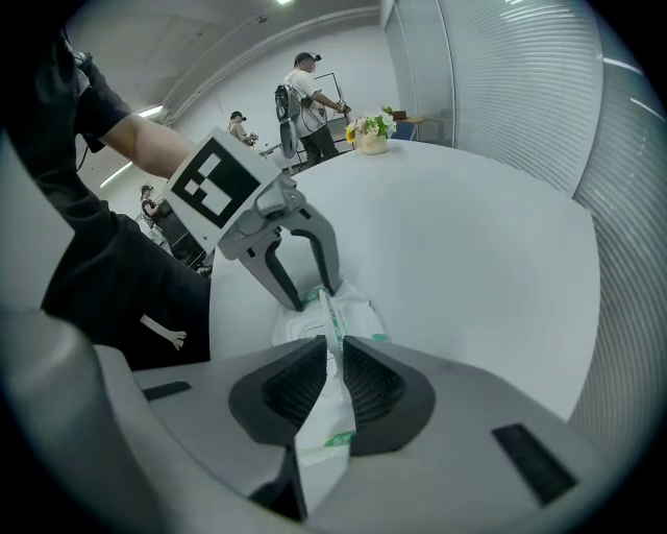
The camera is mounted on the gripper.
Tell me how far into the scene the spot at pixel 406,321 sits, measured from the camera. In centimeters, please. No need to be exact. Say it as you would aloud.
seventeen centimetres
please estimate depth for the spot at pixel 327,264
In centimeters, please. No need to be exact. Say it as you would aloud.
nineteen centimetres
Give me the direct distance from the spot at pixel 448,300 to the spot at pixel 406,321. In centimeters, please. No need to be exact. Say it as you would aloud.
six centimetres
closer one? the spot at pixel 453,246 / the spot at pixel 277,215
the spot at pixel 277,215
